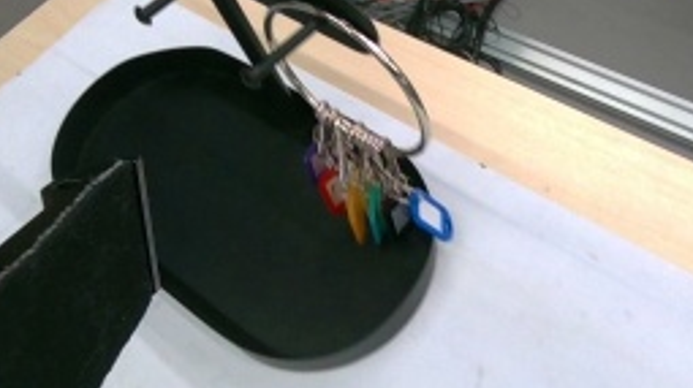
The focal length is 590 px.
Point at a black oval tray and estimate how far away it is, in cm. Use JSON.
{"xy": [308, 297], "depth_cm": 35.8}
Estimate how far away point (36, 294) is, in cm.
6.4
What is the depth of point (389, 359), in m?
0.334
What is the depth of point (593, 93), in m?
1.181
